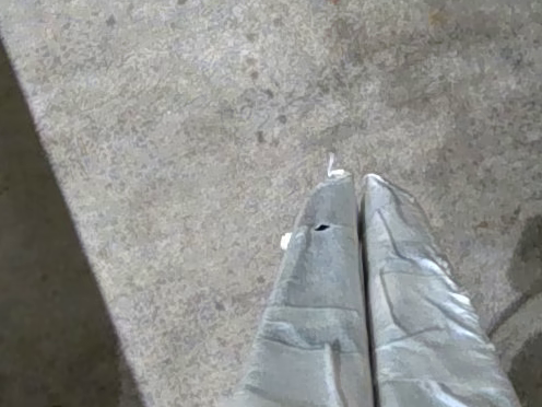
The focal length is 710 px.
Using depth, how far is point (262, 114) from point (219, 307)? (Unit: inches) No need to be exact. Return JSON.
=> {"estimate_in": 6}
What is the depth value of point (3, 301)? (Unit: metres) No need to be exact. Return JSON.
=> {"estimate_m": 0.54}
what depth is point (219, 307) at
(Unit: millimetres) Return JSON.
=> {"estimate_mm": 526}
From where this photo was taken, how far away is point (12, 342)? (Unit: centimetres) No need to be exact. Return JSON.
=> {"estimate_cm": 54}
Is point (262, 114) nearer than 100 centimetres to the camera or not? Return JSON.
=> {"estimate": true}
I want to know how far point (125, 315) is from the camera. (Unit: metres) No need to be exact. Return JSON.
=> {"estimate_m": 0.53}
